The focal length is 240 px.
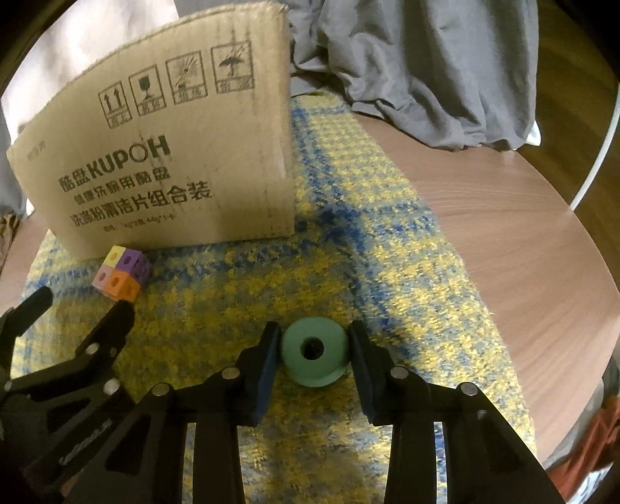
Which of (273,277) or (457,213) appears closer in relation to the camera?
(273,277)

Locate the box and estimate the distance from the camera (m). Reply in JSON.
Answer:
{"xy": [155, 155], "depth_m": 0.098}

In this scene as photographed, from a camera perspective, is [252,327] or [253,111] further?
[252,327]

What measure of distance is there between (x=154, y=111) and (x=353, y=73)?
1.279ft

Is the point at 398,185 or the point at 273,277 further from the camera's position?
the point at 398,185

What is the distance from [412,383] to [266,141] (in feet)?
0.395

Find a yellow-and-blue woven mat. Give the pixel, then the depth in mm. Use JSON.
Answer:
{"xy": [368, 252], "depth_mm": 166}

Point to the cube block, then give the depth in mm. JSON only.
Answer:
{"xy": [122, 277], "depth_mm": 132}

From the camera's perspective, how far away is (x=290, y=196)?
0.463 ft

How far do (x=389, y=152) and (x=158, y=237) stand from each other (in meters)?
0.270

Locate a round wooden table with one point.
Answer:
(523, 233)

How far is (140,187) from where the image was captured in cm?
11.3

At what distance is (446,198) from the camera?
0.713 ft

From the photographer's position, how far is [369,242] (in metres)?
0.171

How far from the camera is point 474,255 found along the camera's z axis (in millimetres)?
174

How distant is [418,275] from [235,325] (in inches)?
4.91

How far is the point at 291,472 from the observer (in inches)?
3.45

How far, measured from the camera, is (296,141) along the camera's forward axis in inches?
10.40

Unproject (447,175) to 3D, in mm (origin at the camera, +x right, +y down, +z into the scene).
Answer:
(167, -112, 246)

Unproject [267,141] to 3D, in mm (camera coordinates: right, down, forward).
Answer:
(-22, -61, 105)

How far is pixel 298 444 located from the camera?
0.318 ft

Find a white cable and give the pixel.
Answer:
(598, 157)
